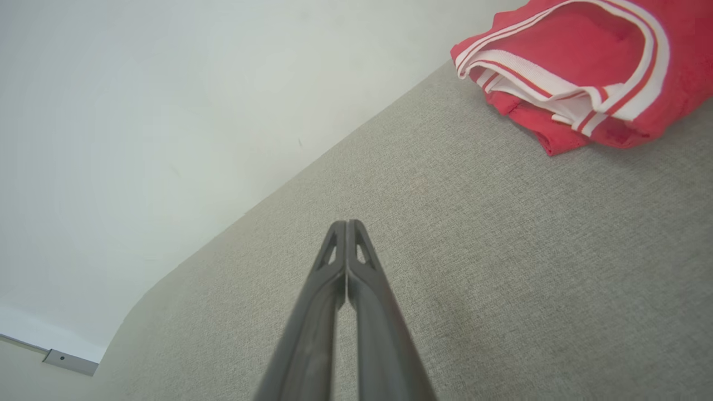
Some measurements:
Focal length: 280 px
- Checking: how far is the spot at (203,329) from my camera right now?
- roughly 0.312 m
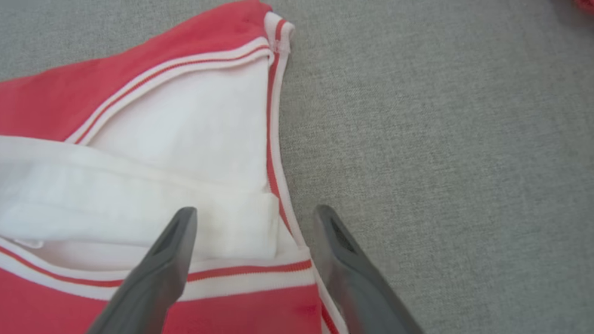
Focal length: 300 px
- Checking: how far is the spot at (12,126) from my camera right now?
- roughly 0.138 m
